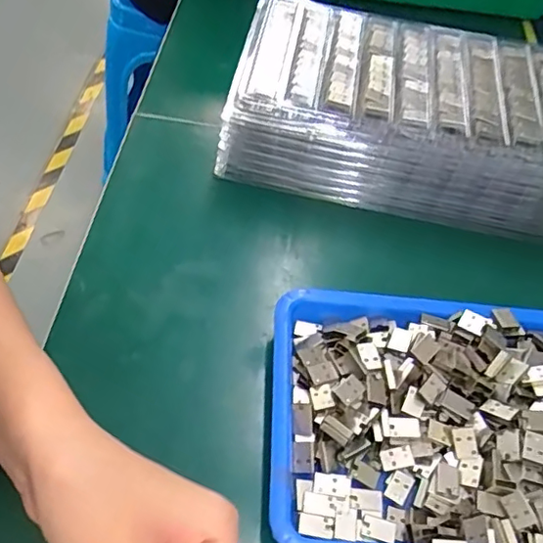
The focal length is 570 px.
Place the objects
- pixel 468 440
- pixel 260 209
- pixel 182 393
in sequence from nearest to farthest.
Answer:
pixel 468 440, pixel 182 393, pixel 260 209

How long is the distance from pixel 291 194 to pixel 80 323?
20.5cm

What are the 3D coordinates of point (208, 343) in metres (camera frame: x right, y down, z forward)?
(-0.042, 0.049, 0.373)

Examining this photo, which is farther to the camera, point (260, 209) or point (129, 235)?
point (260, 209)

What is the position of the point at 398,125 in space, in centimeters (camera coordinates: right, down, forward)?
(9.0, -10.2, 43.0)

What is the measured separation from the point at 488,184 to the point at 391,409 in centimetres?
20.6

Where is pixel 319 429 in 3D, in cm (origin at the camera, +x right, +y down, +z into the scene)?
(2.8, 9.1, 32.1)

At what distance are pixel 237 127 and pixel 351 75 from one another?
10.4 centimetres

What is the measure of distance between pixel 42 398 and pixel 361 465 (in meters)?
0.180

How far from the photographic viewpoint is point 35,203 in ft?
5.021

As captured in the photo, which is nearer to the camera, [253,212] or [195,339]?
[195,339]

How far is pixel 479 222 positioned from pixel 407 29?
0.175 m

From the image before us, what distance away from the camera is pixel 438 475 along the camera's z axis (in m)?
0.311

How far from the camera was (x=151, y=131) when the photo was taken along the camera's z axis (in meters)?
0.528

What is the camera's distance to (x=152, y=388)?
35.3 centimetres

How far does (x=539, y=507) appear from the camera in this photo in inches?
11.59

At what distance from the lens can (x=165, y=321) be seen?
1.253ft

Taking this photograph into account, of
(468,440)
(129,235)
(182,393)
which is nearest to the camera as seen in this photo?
(468,440)

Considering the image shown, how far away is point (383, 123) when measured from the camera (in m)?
0.432

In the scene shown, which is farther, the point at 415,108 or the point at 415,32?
the point at 415,32

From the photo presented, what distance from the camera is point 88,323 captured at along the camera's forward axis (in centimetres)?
37.3

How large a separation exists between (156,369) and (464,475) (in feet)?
0.641

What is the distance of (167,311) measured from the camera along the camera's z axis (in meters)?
0.389
